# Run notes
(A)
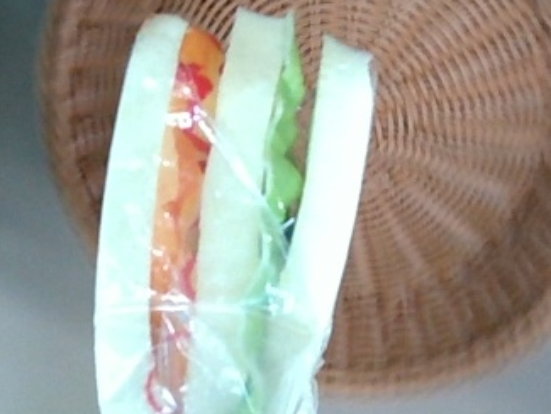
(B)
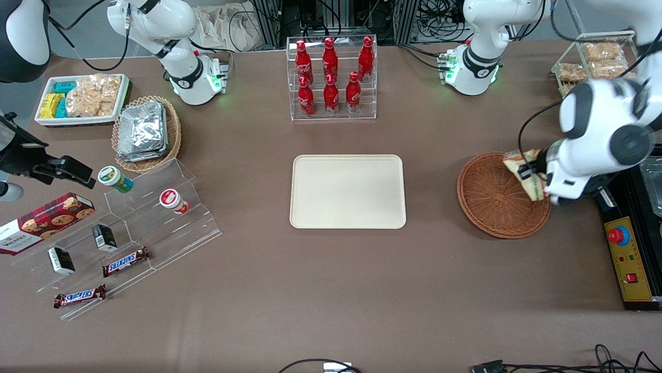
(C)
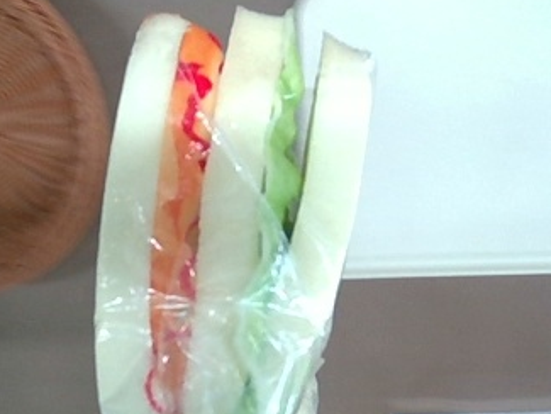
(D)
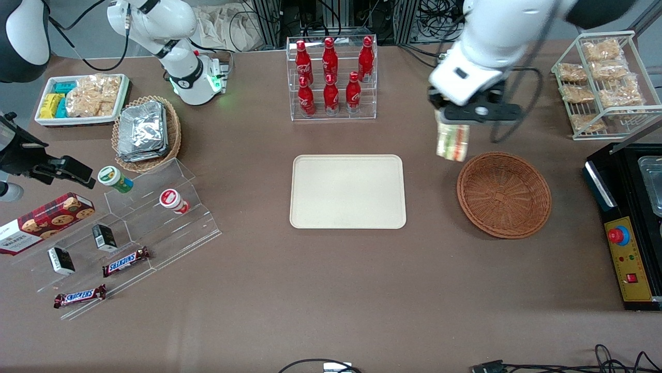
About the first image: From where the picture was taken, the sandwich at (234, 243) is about 0.124 metres away.
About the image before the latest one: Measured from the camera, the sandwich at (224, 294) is 0.117 metres away.
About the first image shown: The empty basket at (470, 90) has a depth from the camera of 0.326 metres.
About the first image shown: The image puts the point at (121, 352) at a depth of 0.117 metres.
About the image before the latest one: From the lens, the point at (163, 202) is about 0.121 metres away.
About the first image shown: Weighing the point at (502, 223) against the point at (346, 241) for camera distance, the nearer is the point at (346, 241).
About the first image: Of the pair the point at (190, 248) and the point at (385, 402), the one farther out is the point at (385, 402).
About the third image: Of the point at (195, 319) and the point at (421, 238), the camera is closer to the point at (195, 319).
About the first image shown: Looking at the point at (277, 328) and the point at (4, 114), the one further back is the point at (4, 114).
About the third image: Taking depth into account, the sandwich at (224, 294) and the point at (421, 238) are 0.512 metres apart.
